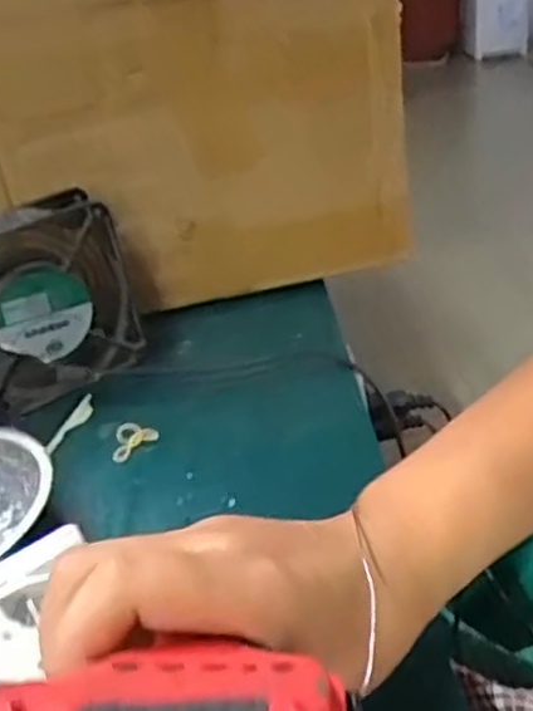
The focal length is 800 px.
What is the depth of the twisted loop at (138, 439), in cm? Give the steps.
Endpoints: (112, 460), (157, 430)
Real size ≈ 3.2 cm
Size in the image = √((157 − 112)² + (460 − 430)²) = 54 px
Depth = focal length × real size / size in the image = 800 × 3.2 / 54 = 47.4 cm
